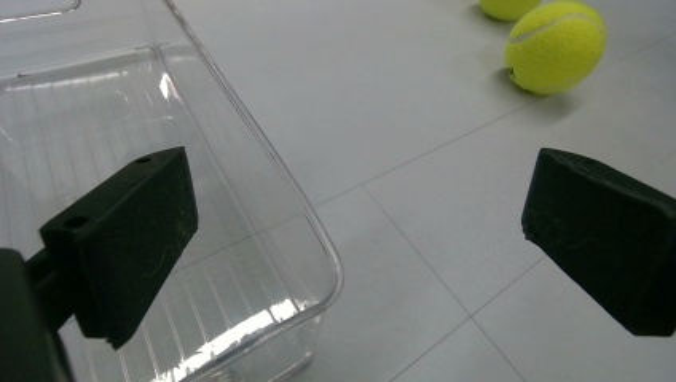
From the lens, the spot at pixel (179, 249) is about 3.3 inches away.
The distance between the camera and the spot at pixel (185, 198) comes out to 3.5 inches.
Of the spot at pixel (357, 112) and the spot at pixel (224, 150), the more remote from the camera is the spot at pixel (357, 112).
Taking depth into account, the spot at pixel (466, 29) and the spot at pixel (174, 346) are 13.9 inches apart.
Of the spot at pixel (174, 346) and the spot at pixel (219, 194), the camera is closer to the spot at pixel (174, 346).
